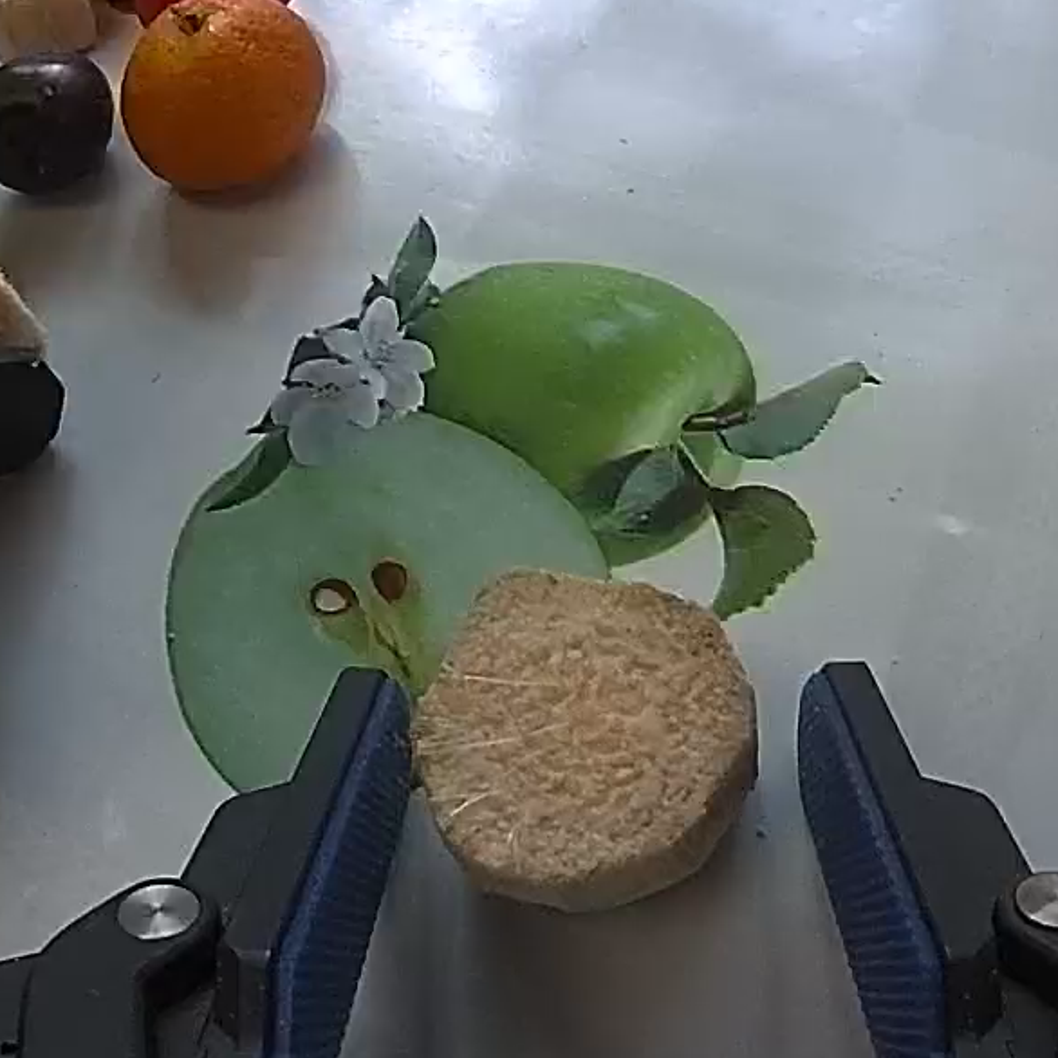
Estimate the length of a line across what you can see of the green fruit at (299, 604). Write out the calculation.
Real span ≈ 5.5 cm
Opposite edges: (175, 684), (520, 463)
Apparent span = sqrt((520 - 175)^2 + (684 - 463)^2) = 410 px
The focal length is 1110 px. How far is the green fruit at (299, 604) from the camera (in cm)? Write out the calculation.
Depth = focal length * real span / apparent span = 1110 * 5.5 / 410 = 14.9 cm
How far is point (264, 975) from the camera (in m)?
0.071
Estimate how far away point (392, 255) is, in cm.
17.1
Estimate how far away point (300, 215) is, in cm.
17.8
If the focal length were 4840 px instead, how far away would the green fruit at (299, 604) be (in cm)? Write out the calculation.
Depth = focal length * real span / apparent span = 4840 * 5.5 / 410 = 64.9 cm
